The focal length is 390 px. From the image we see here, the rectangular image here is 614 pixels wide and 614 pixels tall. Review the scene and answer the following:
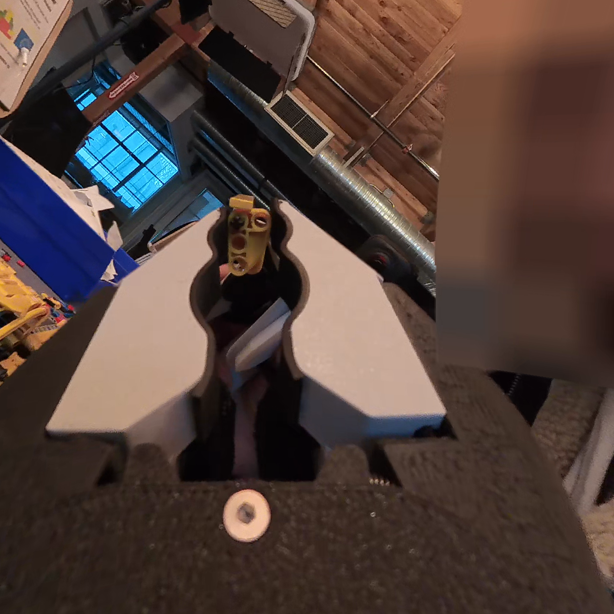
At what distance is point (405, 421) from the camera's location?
2.83 inches

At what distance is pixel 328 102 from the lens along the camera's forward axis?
4142 millimetres

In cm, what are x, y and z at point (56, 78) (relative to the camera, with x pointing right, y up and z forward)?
(-52.4, 47.7, 67.7)

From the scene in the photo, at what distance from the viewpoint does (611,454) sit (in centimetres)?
27.3

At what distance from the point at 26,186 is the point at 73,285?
162 mm

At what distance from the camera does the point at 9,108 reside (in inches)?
16.54

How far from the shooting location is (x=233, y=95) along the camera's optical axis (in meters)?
3.715

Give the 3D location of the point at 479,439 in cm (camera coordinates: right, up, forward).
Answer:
(2.6, -2.0, 7.1)

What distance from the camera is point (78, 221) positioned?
51.5 cm

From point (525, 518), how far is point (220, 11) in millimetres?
1058

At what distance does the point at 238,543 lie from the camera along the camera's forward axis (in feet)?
0.171

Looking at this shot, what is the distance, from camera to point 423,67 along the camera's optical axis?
263.5cm

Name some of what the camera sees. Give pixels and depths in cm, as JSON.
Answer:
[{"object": "small yellow beam", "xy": [246, 242], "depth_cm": 13.4}]
